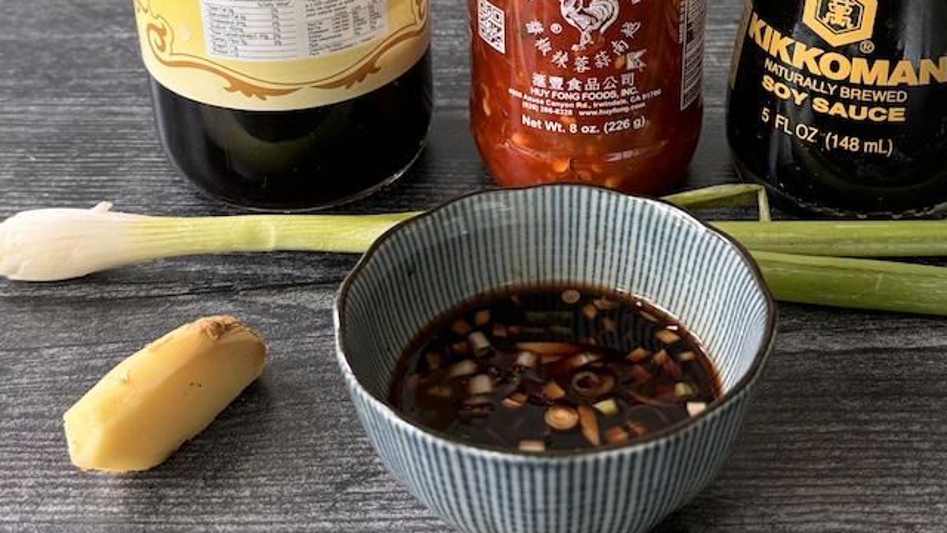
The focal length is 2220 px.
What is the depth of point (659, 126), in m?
0.53
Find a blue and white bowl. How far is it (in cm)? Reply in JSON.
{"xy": [542, 258], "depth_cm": 49.0}
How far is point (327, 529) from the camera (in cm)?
45.6
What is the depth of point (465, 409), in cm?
46.1
